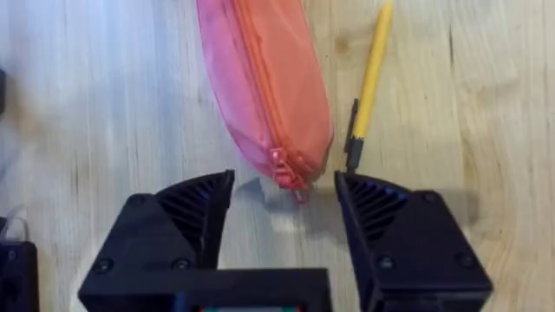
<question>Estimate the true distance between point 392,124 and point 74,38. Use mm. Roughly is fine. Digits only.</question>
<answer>303</answer>
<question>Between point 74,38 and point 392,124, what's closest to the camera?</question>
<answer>point 392,124</answer>
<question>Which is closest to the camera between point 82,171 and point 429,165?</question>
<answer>point 429,165</answer>
